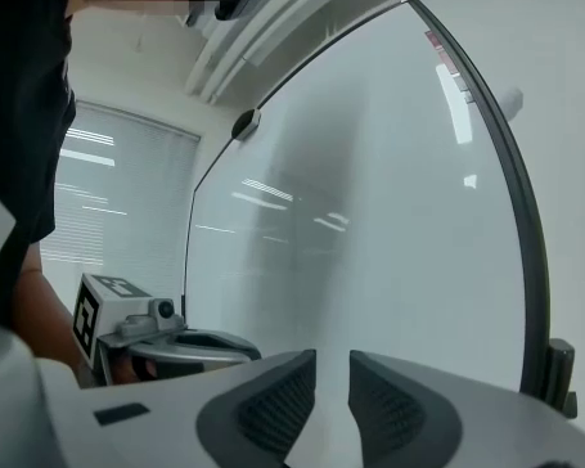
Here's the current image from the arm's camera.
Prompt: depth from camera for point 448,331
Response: From the lens, point 448,331 is about 12.3 cm away.

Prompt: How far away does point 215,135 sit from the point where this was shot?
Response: The camera is separated from point 215,135 by 163.8 cm.

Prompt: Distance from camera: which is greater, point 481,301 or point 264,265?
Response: Comparing point 264,265 and point 481,301, the more distant object is point 264,265.

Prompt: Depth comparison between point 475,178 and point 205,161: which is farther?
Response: Comparing point 475,178 with point 205,161, the object at greater depth is point 205,161.

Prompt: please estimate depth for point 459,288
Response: Judging by eye, point 459,288 is 12.3 cm from the camera.

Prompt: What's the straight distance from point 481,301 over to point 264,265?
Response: The straight-line distance between point 481,301 and point 264,265 is 33.9 cm.

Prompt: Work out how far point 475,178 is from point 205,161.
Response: The actual distance between point 475,178 and point 205,161 is close to 178.0 cm.

